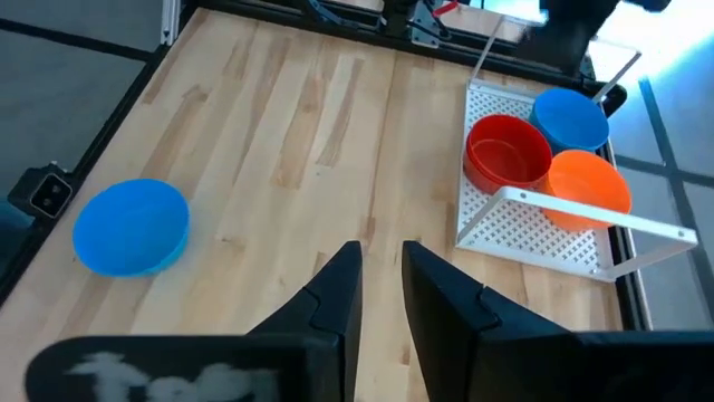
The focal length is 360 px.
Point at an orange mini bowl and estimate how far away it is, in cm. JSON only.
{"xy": [584, 180], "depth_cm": 54.0}
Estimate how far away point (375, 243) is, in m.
0.48
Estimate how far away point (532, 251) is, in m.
0.49
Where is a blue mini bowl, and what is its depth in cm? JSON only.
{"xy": [129, 235], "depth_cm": 43.8}
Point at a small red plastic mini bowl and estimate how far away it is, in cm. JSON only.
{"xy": [509, 156], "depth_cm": 55.9}
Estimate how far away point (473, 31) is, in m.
0.69
